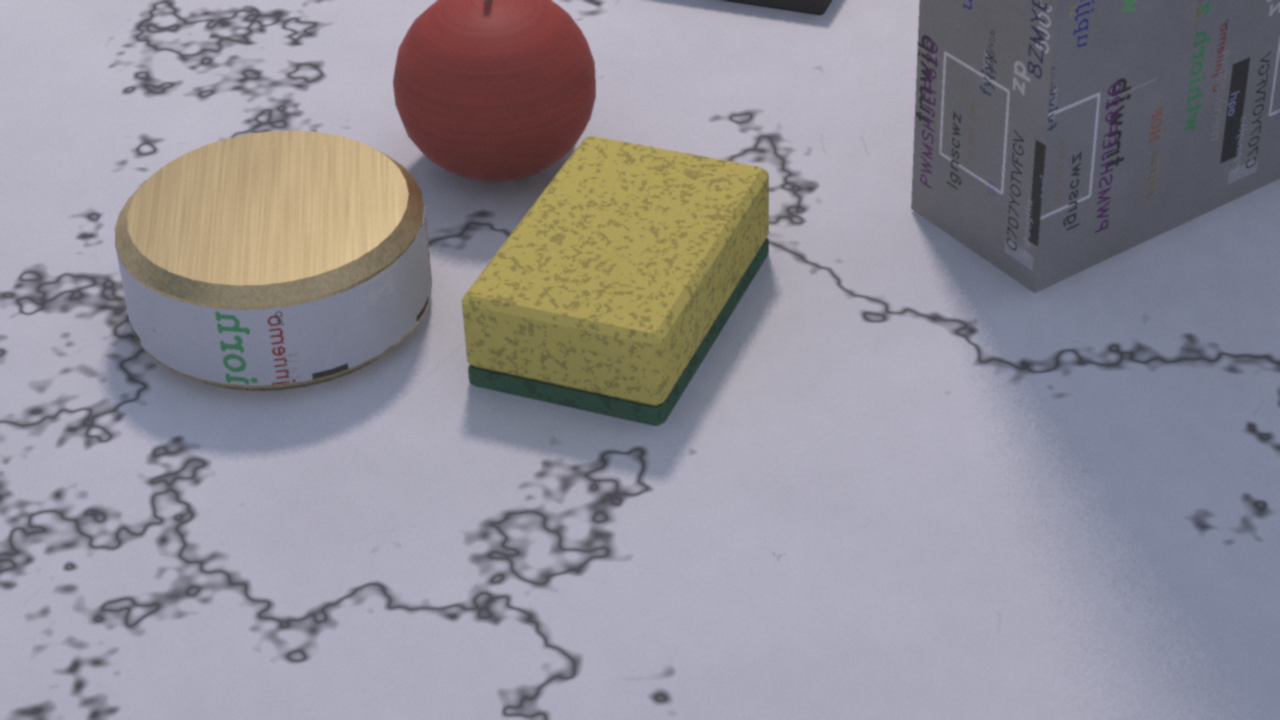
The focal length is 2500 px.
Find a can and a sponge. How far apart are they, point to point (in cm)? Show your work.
Can: pixel (274, 260), depth ≈ 66.3 cm
Sponge: pixel (618, 280), depth ≈ 66.0 cm
Difference in the image plane ≈ 9.2 cm
Depth difference = 66.3 - 66.0 = 0.3 cm
Straight-line distance = √(difference in the image plane² + depth difference²) = √(9.2² + 0.3²) = 9.2 cm
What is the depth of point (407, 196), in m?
0.686
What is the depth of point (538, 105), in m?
0.722
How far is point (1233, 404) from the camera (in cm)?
65.7
